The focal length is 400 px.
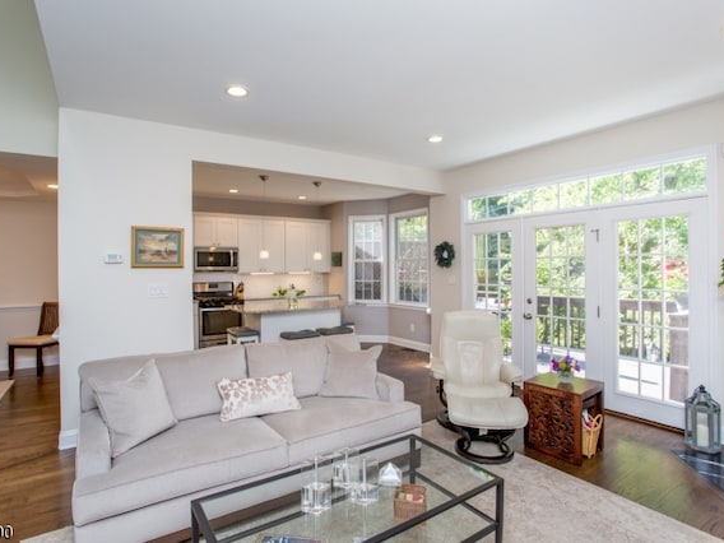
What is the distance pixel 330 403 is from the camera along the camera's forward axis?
2964 millimetres

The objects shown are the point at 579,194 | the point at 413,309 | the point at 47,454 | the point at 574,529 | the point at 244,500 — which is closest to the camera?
the point at 244,500

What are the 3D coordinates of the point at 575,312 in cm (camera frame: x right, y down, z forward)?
(229, 44, 438)

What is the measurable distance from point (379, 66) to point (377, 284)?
215 inches

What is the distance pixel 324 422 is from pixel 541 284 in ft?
10.6

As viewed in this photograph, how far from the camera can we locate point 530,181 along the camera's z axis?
477cm

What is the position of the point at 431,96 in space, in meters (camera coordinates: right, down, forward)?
(0.55, -1.40, 3.22)

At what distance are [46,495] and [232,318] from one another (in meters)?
4.52

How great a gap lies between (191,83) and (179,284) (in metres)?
1.81

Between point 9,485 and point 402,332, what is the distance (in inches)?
228

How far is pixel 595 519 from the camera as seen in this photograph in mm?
2364

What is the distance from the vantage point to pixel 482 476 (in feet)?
6.81

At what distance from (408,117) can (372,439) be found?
8.97 feet

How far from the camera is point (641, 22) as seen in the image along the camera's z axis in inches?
90.1

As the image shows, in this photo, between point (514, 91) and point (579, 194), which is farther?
point (579, 194)

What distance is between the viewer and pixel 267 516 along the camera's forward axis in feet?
6.08

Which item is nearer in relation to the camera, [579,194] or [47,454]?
[47,454]

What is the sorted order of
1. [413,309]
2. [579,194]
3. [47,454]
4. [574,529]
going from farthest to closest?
[413,309], [579,194], [47,454], [574,529]

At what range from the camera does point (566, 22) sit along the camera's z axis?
7.44ft

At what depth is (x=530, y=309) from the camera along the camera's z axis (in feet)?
15.7

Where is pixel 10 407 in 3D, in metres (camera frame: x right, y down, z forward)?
(-3.71, 1.43, 4.15)

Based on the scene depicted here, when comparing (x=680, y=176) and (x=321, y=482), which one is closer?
(x=321, y=482)

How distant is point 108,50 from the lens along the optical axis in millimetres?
2444
